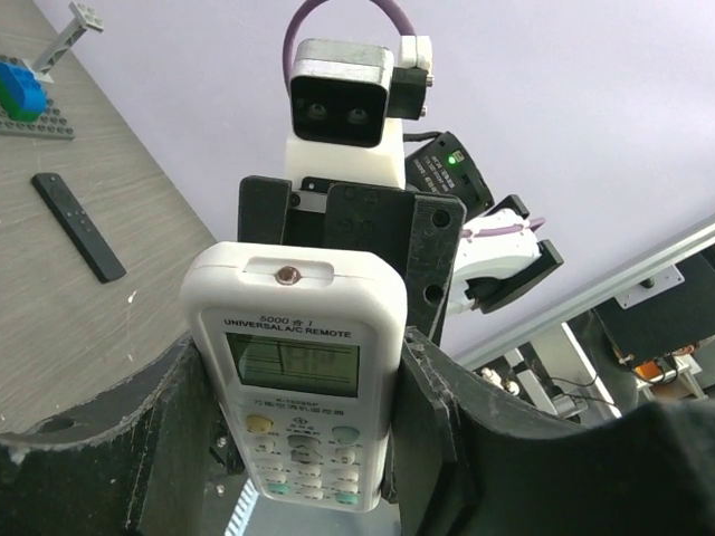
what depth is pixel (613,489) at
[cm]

4.2 cm

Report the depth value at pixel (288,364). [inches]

4.3 in

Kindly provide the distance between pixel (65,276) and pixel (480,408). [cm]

54.0 cm

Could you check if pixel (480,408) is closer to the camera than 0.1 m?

yes

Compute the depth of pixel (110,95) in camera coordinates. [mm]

815 mm

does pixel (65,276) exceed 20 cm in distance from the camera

yes

